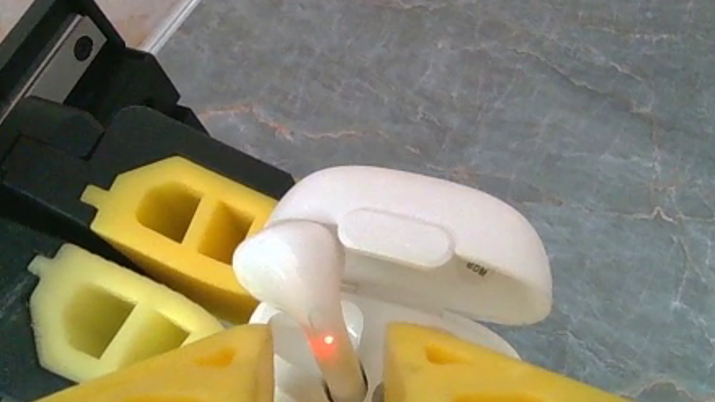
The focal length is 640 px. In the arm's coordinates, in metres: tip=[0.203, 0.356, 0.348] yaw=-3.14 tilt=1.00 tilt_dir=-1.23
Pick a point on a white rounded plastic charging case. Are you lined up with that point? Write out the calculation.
White rounded plastic charging case: at (435, 241)
Where the gripper would land if lowered straight down: (330, 352)
Error right in the picture ≈ 0.018 m
Error up in the picture ≈ 0.014 m
Picture right, in the arm's axes = (cos(yaw), sin(yaw)) = (cos(-3.14), sin(-3.14)) = (-1.000, -0.002)
Picture up, in the arm's axes = (-sin(yaw), cos(yaw)) = (0.002, -1.000)
Move = error right * picture right + error up * picture up = 0.018 * (-1.000, -0.002) + 0.014 * (0.002, -1.000) = (-0.018, -0.014) m
New position = tip + move = (0.203, 0.356) + (-0.018, -0.014) = (0.185, 0.342) m
Length of the move = sqrt((-0.018)^2 + (-0.014)^2) = 0.023 m
Lined up (within 0.02 m)? 0.023 >= 0.02, so no
